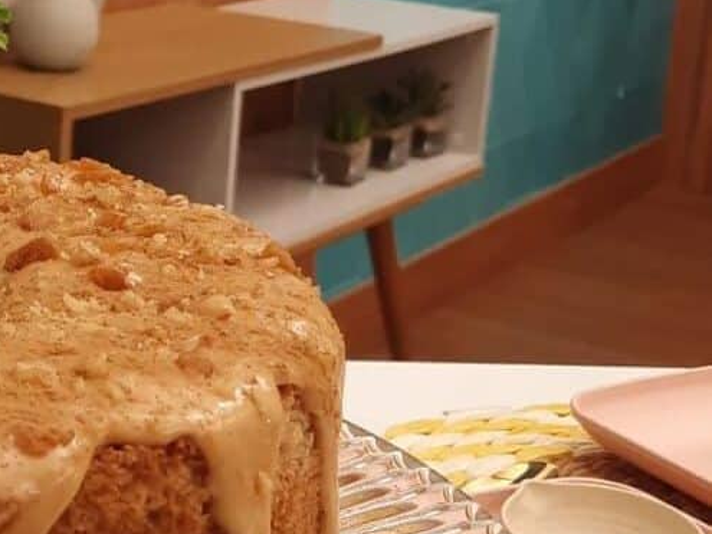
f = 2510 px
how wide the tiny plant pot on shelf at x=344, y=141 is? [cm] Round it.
8 cm
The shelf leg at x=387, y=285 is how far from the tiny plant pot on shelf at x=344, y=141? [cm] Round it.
50 cm
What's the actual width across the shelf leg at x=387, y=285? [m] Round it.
0.05 m
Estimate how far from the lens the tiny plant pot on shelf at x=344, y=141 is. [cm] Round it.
416 cm
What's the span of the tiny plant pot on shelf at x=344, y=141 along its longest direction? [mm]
145 mm
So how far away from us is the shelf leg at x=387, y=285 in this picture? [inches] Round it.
181 in
